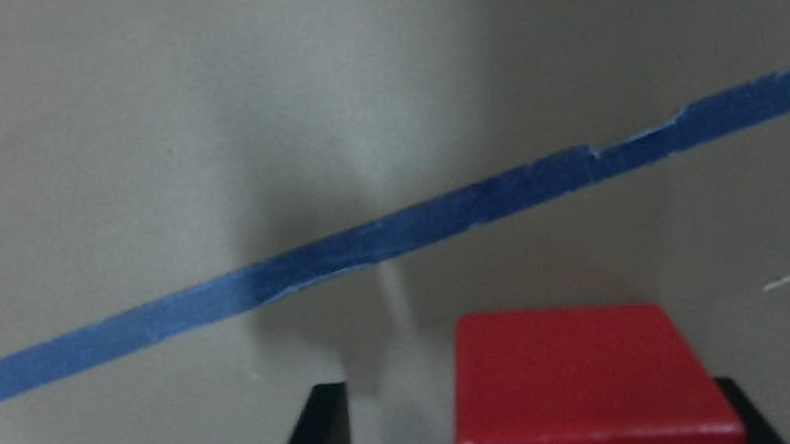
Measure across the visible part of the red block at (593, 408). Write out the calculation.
Actual span ~ 4.8 cm
Edges: (456, 408), (731, 408)
Apparent span = 731 - 456 = 275 px
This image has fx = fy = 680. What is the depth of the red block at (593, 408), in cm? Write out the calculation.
Distance = focal length * actual span / apparent span = 680 * 4.8 / 275 = 11.9 cm
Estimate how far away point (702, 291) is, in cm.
16.4
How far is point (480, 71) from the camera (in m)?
0.151
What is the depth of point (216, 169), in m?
0.154
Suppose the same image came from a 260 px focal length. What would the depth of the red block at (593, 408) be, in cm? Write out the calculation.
Distance = focal length * actual span / apparent span = 260 * 4.8 / 275 = 4.5 cm
